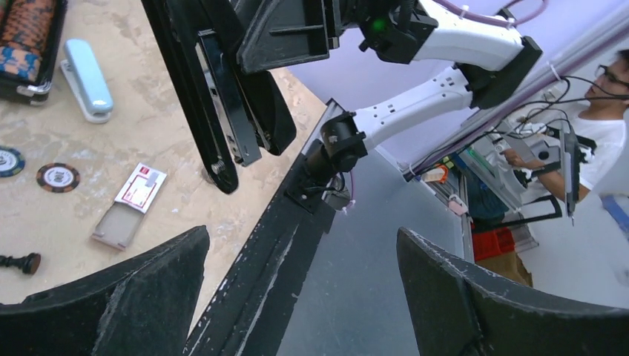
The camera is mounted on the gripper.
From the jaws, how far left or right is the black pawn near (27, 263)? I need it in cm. left 27.1
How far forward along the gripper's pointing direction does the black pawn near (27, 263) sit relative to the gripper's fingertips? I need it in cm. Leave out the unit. 6.2
